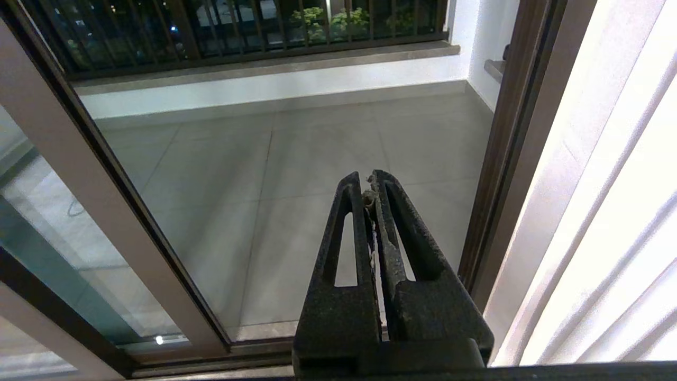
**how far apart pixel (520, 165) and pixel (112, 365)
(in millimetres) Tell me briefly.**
Going straight from pixel (520, 165) to pixel (112, 365) covers 1108 mm.

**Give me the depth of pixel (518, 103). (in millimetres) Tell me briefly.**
Looking through the camera, pixel (518, 103) is about 464 mm away.

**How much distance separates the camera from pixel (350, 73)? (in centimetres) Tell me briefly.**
In camera coordinates, pixel (350, 73) has a depth of 192.2 cm.

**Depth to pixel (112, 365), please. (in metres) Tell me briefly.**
The z-distance from the camera to pixel (112, 365) is 0.917 m.

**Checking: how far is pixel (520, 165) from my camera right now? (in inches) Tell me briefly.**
Pixel (520, 165) is at a depth of 19.2 in.

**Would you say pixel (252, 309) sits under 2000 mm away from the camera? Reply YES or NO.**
YES

